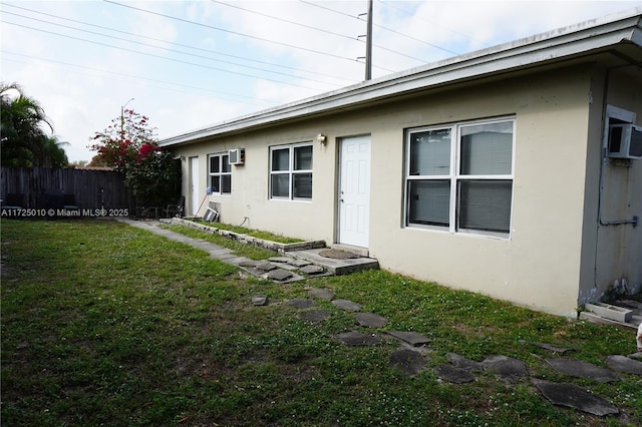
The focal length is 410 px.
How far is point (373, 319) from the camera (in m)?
3.941
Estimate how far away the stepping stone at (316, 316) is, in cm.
401.2
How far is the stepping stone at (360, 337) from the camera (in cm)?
344.9
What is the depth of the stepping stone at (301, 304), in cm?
440.8
